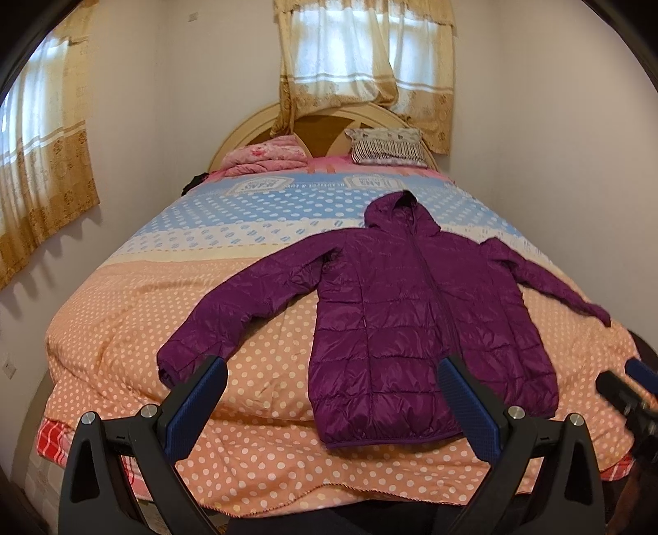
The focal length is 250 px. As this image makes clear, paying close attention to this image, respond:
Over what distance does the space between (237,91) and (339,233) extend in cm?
183.1

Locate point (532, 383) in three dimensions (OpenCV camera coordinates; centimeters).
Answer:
(32.0, 15.8, 28.7)

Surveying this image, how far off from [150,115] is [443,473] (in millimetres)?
2636

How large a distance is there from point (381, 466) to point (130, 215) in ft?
7.175

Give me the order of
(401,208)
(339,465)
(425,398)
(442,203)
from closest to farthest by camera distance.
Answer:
(339,465)
(425,398)
(401,208)
(442,203)

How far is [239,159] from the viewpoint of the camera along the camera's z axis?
1.409 m

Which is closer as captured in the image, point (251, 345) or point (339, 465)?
point (339, 465)

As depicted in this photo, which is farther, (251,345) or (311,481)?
(251,345)

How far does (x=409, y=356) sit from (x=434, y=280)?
0.207 metres

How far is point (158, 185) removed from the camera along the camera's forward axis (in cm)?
177.8

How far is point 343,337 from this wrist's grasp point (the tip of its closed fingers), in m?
0.268

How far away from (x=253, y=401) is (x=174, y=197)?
239.9 centimetres

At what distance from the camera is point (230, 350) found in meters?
0.388

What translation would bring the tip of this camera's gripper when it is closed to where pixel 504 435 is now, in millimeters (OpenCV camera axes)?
(53, 11, -77)

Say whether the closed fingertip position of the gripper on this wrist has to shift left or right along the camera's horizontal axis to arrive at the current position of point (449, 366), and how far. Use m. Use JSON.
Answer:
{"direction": "right", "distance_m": 0.051}

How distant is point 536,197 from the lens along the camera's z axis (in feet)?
4.342

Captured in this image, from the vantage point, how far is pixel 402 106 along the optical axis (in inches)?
63.72

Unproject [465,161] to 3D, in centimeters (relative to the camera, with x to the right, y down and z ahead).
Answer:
(115.9, -105.8, 180.3)

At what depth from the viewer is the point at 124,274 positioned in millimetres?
547

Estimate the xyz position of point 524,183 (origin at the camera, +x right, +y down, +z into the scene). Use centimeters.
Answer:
(148.4, -76.9, 142.0)

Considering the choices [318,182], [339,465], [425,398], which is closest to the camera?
[339,465]

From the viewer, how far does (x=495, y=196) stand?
184.2cm

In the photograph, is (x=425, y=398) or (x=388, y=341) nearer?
(x=425, y=398)

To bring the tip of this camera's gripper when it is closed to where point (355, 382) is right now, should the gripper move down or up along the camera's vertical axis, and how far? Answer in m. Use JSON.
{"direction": "down", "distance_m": 0.097}

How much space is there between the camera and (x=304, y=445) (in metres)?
0.292

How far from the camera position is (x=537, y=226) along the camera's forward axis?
1.373 m

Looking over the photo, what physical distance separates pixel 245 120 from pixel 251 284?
1823 mm
